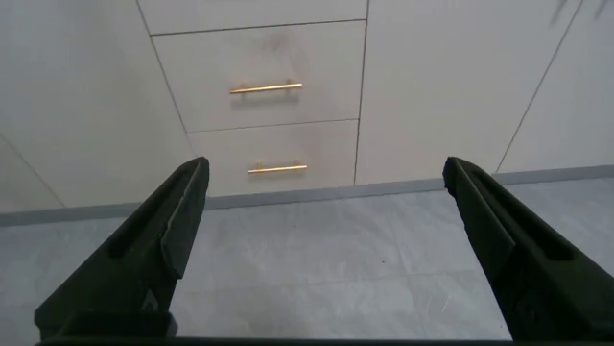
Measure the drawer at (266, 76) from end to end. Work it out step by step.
Actual size ≈ 42.3 cm
Endpoints: (170, 84), (361, 69)
Size in the image = sqrt((361 - 170)^2 + (84 - 69)^2) = 192 px
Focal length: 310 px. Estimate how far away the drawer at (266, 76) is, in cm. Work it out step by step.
Distance = focal length * actual size / size in the image = 310 * 42.3 / 192 = 68.3 cm
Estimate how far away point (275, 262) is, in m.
0.84
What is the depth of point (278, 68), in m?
0.68
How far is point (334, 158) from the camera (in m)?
0.88
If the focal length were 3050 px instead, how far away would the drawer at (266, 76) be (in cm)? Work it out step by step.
Distance = focal length * actual size / size in the image = 3050 * 42.3 / 192 = 672.0 cm
